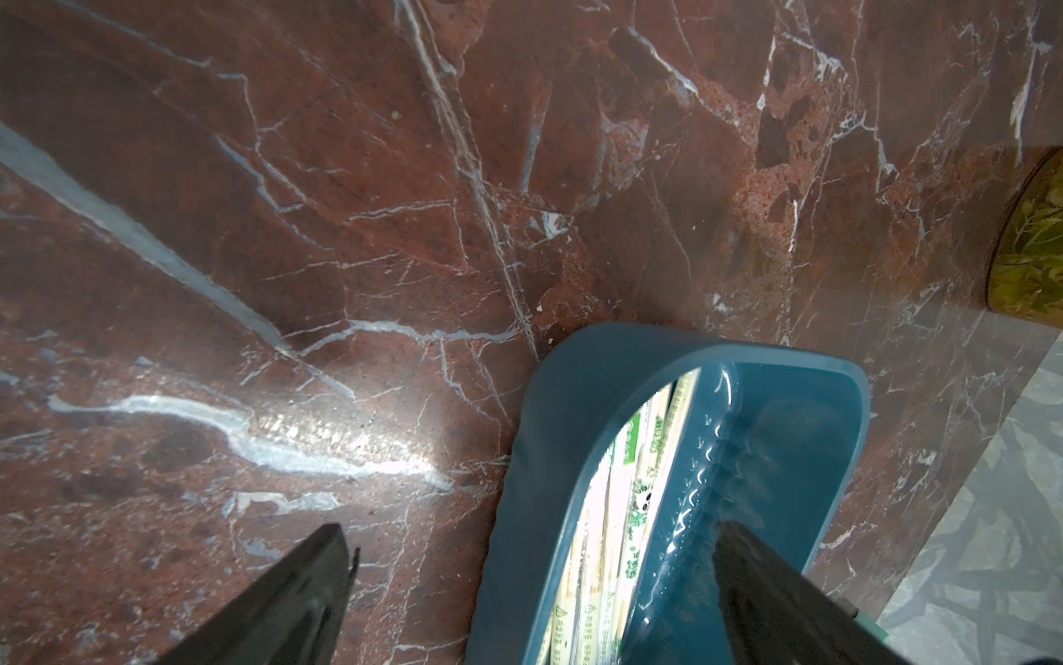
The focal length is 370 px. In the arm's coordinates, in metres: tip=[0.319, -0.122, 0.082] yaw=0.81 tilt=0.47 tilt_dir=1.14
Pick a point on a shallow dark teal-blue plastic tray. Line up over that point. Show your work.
Shallow dark teal-blue plastic tray: pixel (777, 423)
Going straight down, the gripper lands at: (455, 408)
Offset right in the picture ~ 0.168 m
Offset up in the picture ~ -0.032 m
Picture right, in the arm's axes = (cos(yaw), sin(yaw)) = (cos(0.81), sin(0.81)) = (0.689, 0.724)
Picture up, in the arm's axes = (-sin(yaw), cos(yaw)) = (-0.724, 0.689)
Move = offset right * picture right + offset up * picture up = 0.168 * (0.689, 0.724) + (-0.032) * (-0.724, 0.689) = (0.139, 0.100) m
New position = tip + move = (0.319, -0.122) + (0.139, 0.100) = (0.458, -0.022) m
Distance to move = sqrt(0.139**2 + 0.100**2) = 0.171 m
Lined up to begin with (within 0.02 m)? 0.171 >= 0.02, so no
